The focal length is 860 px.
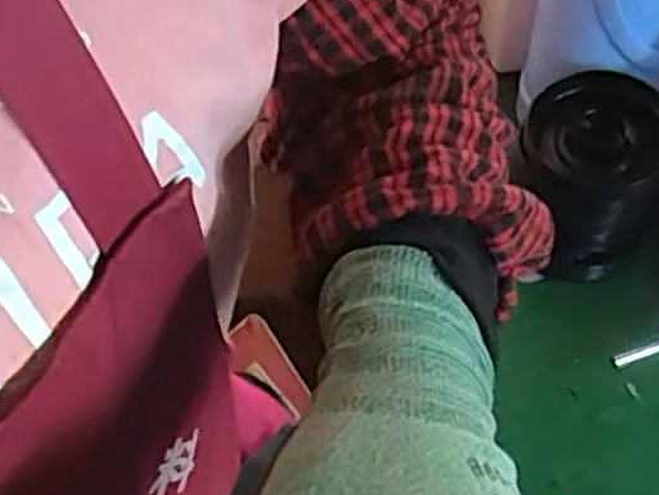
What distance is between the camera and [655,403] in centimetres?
68.3

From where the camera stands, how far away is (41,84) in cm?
21.9

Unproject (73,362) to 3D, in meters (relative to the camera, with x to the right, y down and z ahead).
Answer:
(-0.069, 0.031, 0.239)

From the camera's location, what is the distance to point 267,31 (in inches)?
12.09

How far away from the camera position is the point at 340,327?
26.9 centimetres

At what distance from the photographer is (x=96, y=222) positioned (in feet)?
0.788

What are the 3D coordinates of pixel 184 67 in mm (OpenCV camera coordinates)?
(-44, -55, 261)

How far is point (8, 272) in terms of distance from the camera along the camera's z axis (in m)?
0.223

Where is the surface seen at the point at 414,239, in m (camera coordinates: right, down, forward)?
(0.029, -0.003, 0.285)

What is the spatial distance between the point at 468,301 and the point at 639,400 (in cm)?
46.4

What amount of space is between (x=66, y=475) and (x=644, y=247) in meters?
0.636

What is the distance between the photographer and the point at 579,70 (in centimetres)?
71.5

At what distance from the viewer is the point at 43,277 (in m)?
0.230

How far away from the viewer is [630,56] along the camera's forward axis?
0.710 meters
